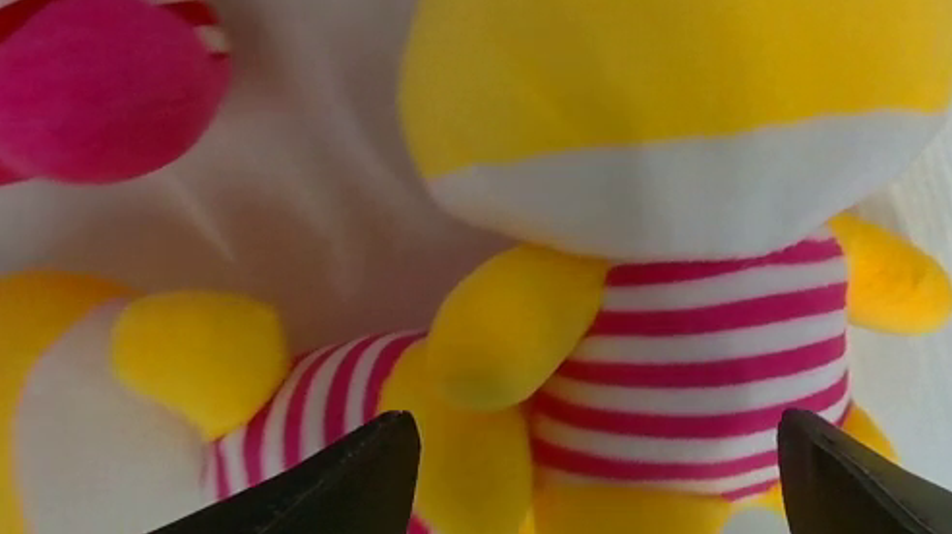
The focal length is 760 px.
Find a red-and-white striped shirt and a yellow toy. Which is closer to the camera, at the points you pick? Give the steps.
Red-and-white striped shirt: at (672, 395), depth ≈ 16.3 cm
Yellow toy: at (668, 66), depth ≈ 13.1 cm
Depths: 13.1 < 16.3
Answer: yellow toy
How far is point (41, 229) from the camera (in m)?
0.235
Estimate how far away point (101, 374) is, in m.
0.174
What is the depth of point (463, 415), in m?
0.175
